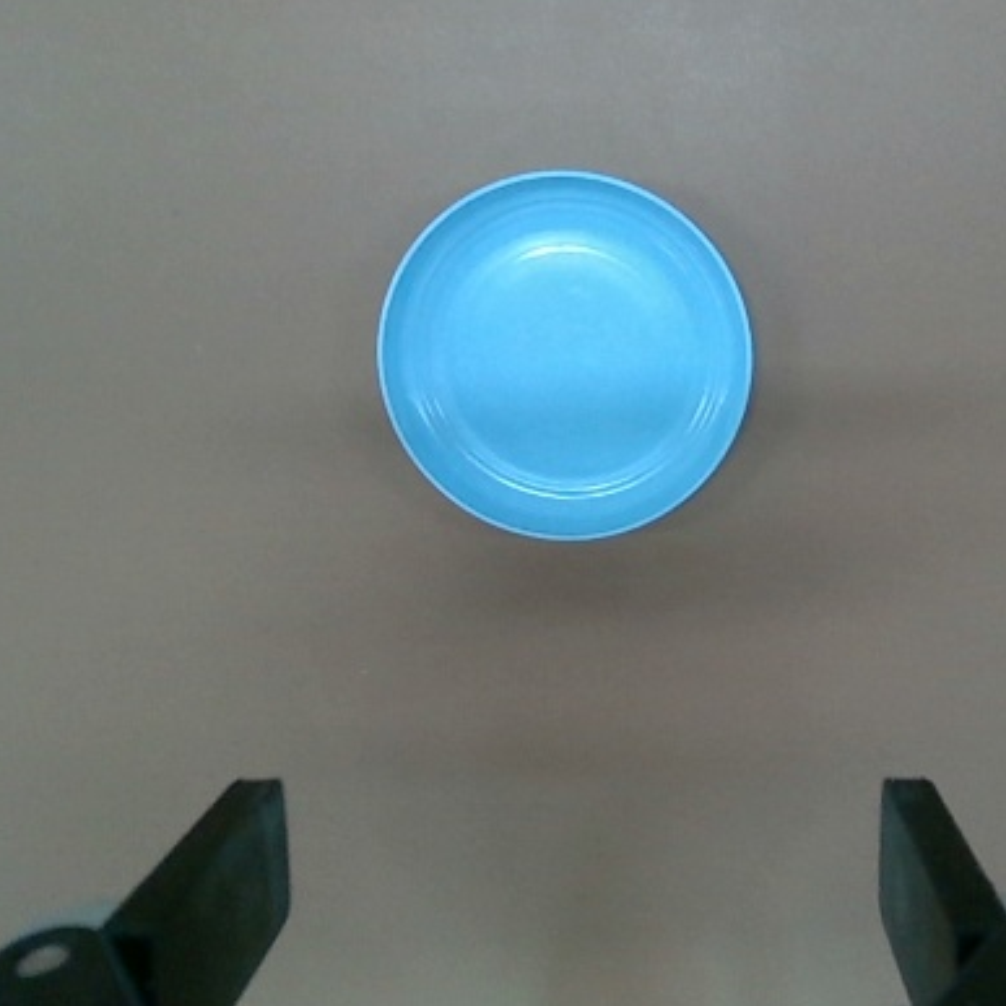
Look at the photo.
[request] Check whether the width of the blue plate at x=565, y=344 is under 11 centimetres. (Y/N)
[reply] N
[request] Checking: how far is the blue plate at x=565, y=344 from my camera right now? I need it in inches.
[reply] 21.5 inches
